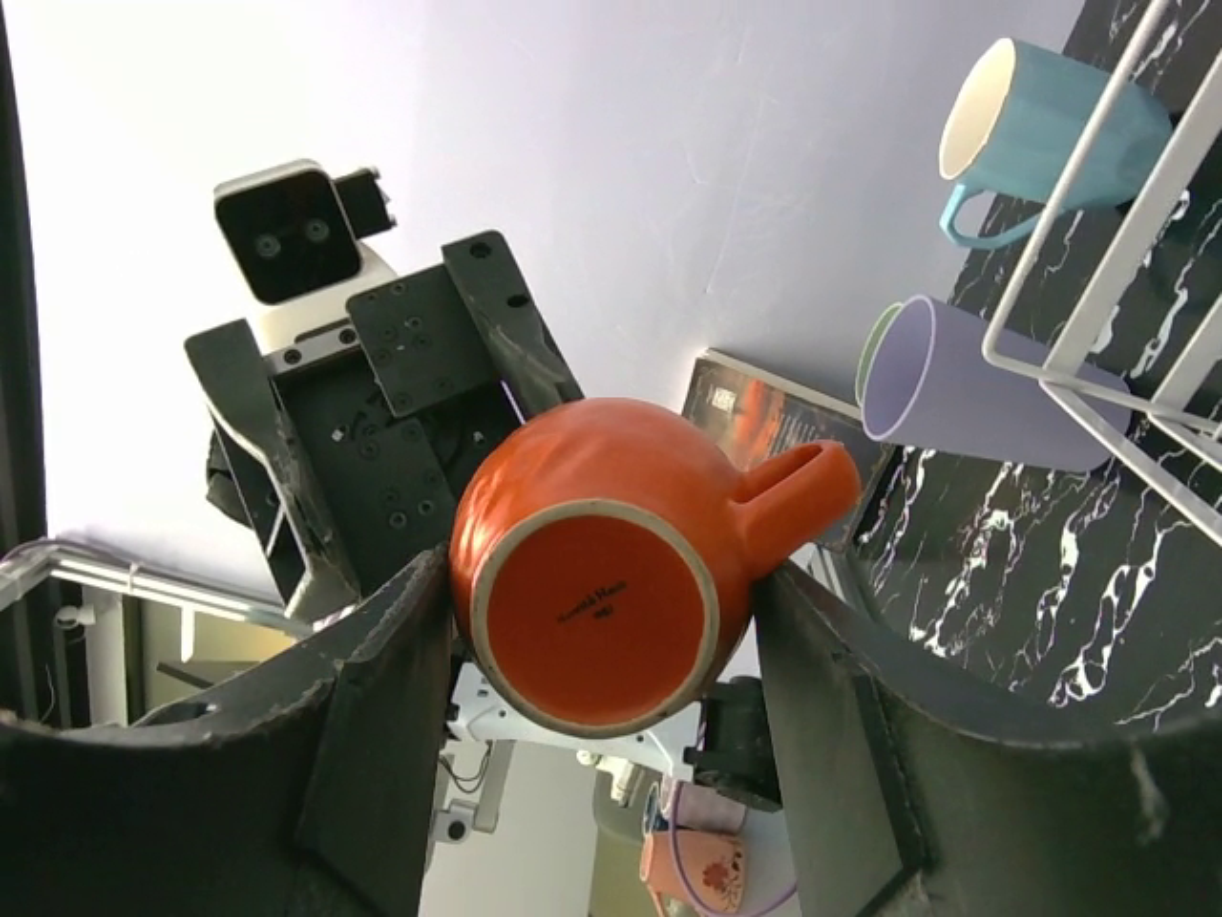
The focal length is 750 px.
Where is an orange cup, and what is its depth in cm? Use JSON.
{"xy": [613, 543], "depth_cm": 11.6}
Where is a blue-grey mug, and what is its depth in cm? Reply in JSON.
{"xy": [1024, 104], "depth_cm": 42.0}
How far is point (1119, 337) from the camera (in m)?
0.443
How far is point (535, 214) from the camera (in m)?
0.722
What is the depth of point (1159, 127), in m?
0.432
